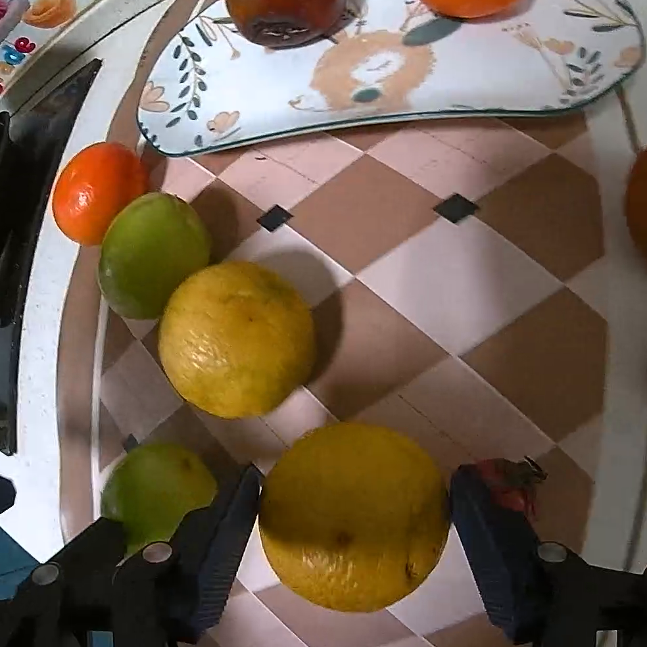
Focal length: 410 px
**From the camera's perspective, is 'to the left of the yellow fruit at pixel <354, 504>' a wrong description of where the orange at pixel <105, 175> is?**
no

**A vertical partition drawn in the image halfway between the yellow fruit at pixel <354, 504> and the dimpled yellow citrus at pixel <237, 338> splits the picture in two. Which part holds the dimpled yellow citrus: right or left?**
left

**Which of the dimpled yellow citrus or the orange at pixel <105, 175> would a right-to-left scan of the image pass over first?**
the dimpled yellow citrus

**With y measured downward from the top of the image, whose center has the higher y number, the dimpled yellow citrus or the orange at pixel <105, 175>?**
the dimpled yellow citrus

